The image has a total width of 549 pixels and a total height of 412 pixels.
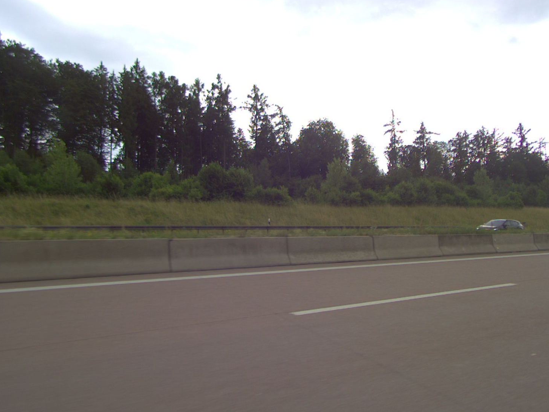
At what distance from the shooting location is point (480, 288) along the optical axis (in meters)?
7.56

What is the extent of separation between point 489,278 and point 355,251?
4362 millimetres

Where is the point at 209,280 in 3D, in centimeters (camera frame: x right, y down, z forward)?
(-137, 150, 780)

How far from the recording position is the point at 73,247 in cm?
837

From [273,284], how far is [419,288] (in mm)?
2890

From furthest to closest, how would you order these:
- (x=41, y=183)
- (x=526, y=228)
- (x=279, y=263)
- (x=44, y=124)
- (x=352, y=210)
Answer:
(x=44, y=124) → (x=352, y=210) → (x=41, y=183) → (x=526, y=228) → (x=279, y=263)

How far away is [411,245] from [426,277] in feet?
17.8

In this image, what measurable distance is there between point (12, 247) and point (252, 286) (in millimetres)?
5088

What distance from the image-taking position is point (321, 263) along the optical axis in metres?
10.7

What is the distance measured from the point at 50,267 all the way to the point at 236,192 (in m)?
34.2

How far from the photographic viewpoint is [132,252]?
900cm

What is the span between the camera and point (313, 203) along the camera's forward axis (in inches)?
1751

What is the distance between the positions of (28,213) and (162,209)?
32.7 feet

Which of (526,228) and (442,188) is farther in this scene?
(442,188)

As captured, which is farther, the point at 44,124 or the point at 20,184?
the point at 44,124

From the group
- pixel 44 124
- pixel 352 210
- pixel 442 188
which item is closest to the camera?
pixel 352 210

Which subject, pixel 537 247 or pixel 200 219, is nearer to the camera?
pixel 537 247

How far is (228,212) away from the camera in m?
36.2

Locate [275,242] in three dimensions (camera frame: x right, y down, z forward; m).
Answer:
(0.02, 1.05, 10.97)

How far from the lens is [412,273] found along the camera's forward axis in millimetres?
9210

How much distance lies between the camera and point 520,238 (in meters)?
17.6

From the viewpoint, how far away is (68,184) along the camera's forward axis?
113 ft

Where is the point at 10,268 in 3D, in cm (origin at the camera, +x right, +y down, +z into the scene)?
(-541, 122, 770)
